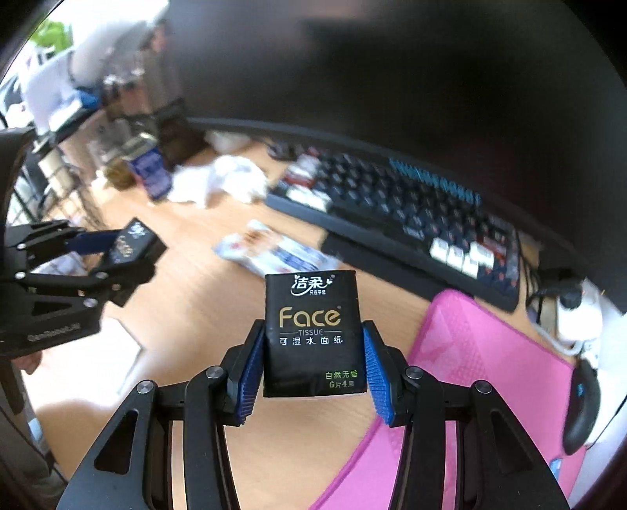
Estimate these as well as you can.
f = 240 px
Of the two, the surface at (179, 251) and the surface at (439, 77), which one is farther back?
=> The surface at (179, 251).
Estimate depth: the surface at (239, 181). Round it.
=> Roughly 0.31 meters.
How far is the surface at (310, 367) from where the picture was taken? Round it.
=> Roughly 0.10 meters.
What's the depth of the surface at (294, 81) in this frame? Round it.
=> Roughly 0.14 meters.
